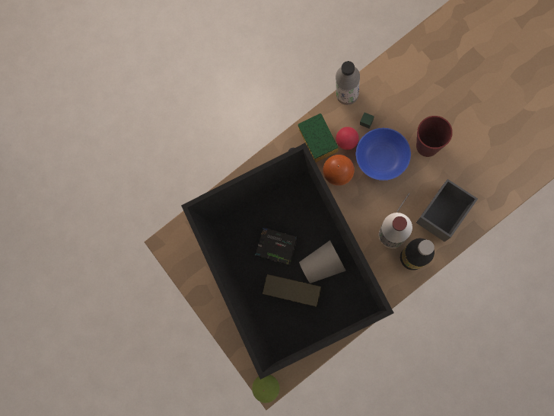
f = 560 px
Calculate the distance from the bottle near (395,230) to the bin near (447,210).
Options: 23 cm | 46 cm
Answer: 23 cm
How far is it from the surface at (52,11) over to the surface at (40,17)?
Options: 3 cm | 6 cm
Answer: 6 cm
Please determine whether the surface at (40,17) is closer to the camera than the bin near (447,210).
Options: No | Yes
Answer: No
What's the camera depth reading for the bottle near (395,230)?
Options: 57 cm | 27 cm | 121 cm
Answer: 121 cm
Is it the case that the surface at (249,225) lies farther from the camera than the surface at (501,360)?
Options: Yes | No
Answer: No
distance from camera to the surface at (348,348)?
Options: 218 cm | 1036 cm | 616 cm | 366 cm
Answer: 218 cm
need distance the surface at (501,360) to the surface at (249,225)
Options: 66 cm | 241 cm | 126 cm | 461 cm
Answer: 126 cm
What is the Euclidean distance between the surface at (46,208) and the surface at (348,348)?
Options: 45 cm | 140 cm | 79 cm
Answer: 140 cm
